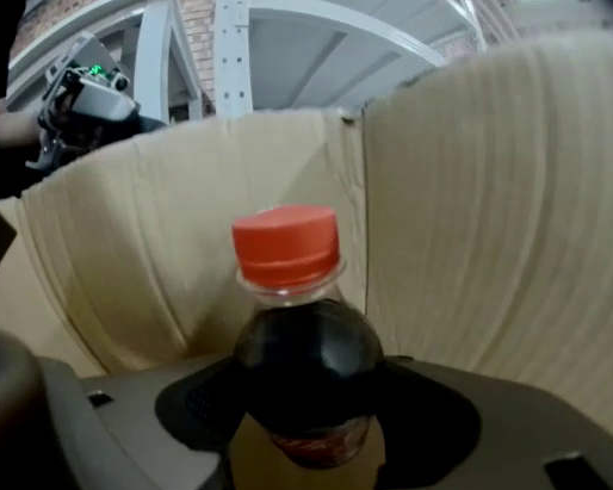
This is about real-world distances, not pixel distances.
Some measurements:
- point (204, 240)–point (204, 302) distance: 2 inches
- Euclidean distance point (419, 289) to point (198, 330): 7 inches
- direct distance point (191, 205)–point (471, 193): 7 inches
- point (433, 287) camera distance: 4 inches
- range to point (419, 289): 4 inches
